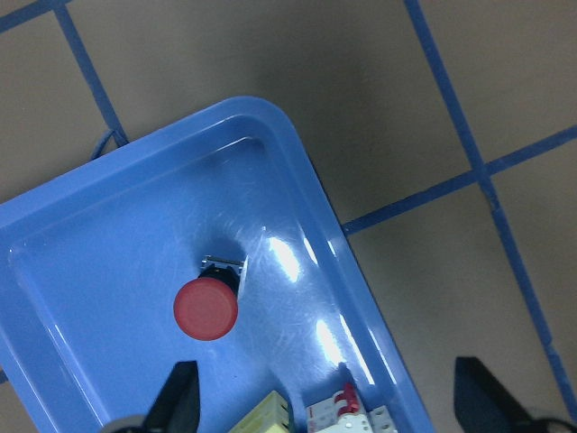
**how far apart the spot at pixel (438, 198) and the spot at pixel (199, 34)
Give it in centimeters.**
20.3 centimeters

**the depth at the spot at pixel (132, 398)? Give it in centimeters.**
30.9 centimeters

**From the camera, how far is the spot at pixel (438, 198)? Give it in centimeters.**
29.8 centimeters

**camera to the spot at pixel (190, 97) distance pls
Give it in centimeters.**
29.2 centimeters

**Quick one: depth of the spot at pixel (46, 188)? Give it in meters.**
0.268 meters

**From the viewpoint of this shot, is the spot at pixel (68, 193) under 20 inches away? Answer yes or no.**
Yes

